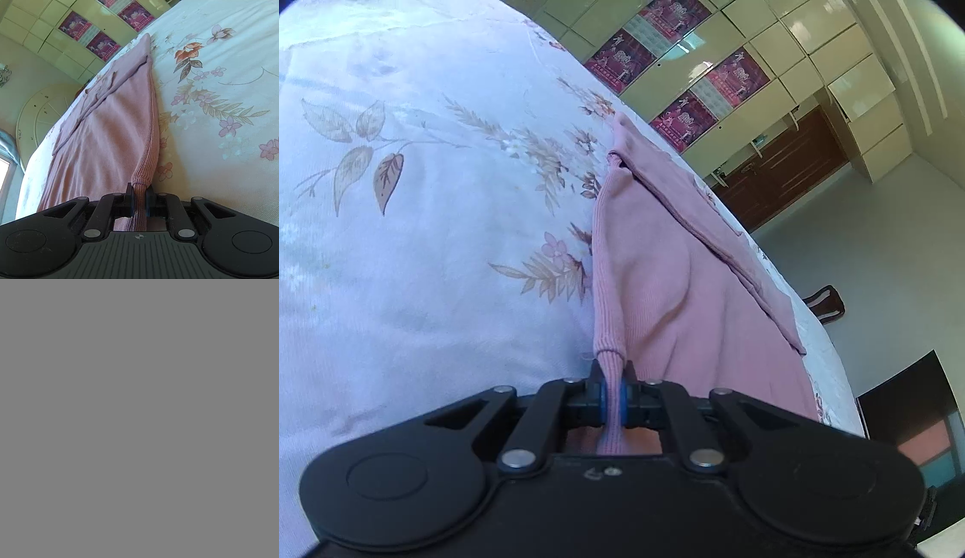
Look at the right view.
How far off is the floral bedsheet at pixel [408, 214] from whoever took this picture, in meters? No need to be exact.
The depth is 0.12m.

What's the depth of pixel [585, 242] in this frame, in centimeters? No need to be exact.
Roughly 21cm.

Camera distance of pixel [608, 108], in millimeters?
Somewhere near 470mm.

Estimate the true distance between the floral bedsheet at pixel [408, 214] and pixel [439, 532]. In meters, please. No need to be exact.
About 0.12m apart.

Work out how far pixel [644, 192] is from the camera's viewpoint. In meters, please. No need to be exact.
It's about 0.35m away.

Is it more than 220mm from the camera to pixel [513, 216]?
no

